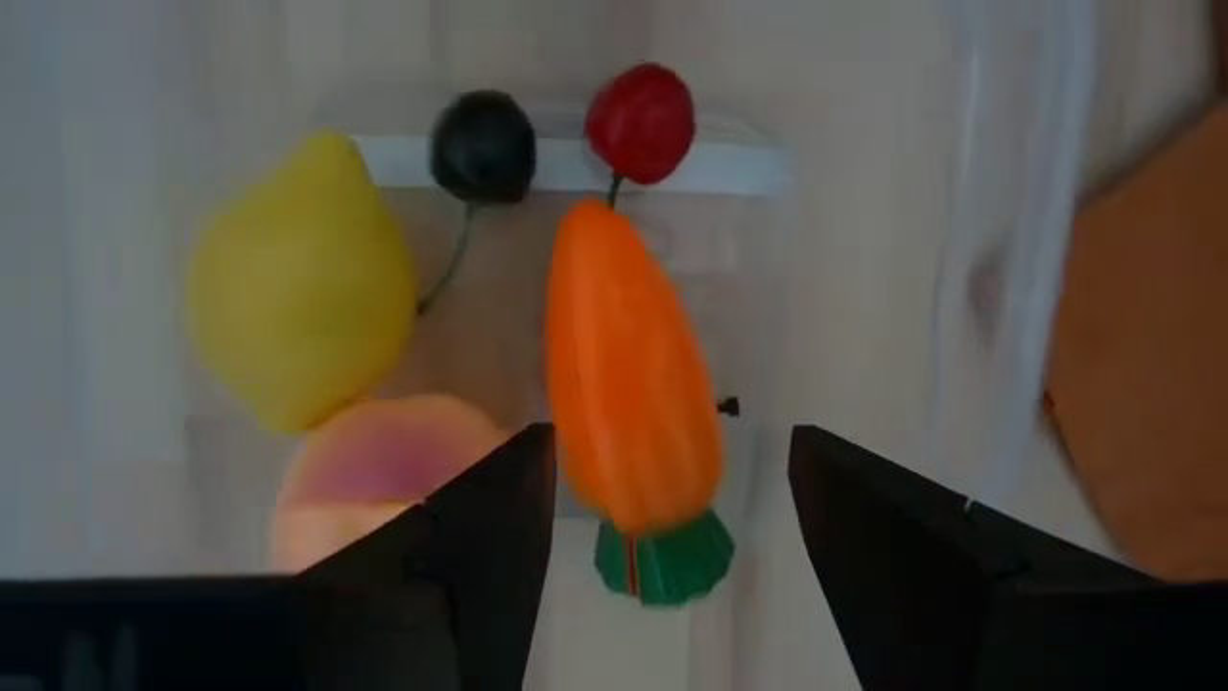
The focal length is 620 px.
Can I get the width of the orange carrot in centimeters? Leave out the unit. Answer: 3.2
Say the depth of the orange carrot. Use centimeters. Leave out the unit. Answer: 11.7
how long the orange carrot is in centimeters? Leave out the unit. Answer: 8.2
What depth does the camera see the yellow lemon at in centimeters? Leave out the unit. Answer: 11.1
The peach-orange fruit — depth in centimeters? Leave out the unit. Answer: 11.9
